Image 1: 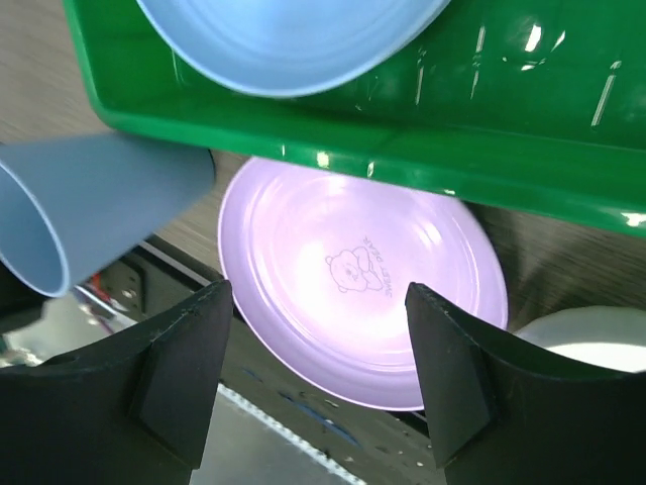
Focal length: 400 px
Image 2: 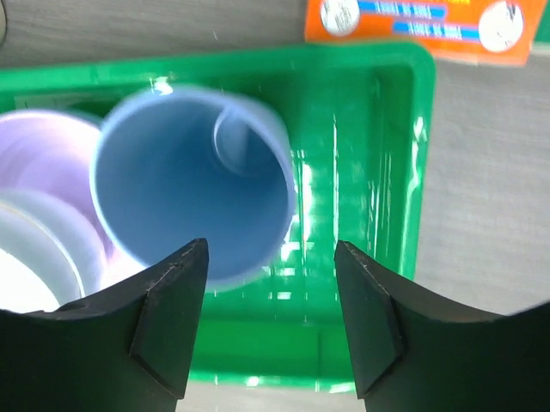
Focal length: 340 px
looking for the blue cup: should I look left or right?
left
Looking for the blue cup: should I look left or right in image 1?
left
